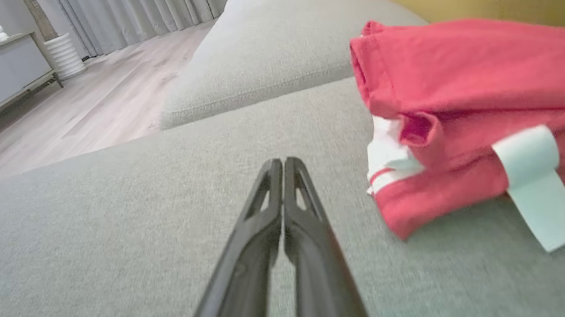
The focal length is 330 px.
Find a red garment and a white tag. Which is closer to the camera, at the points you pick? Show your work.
Red garment: at (476, 79), depth ~ 18.6 cm
White tag: at (527, 150), depth ~ 15.8 cm
Depths: 15.8 < 18.6
Closer to the camera: white tag
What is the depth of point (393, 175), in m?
0.195
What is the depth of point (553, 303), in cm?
14.0
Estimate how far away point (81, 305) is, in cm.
20.6
